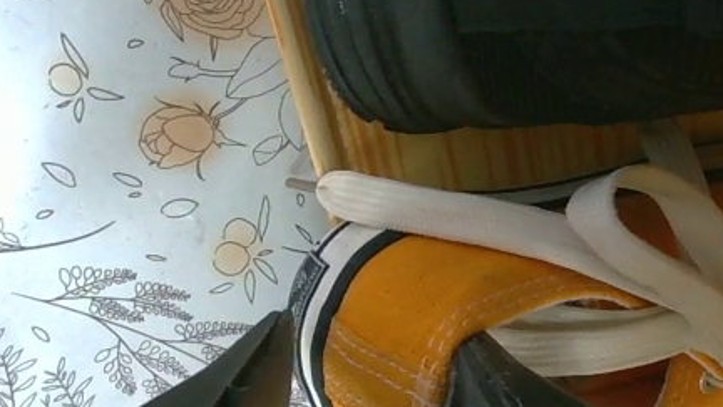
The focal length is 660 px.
### Tell me the distance from the camera to the orange shoe.
Estimated at 14.2 centimeters.

### so is the orange shoe left of the tool tip or what
Yes or no?
no

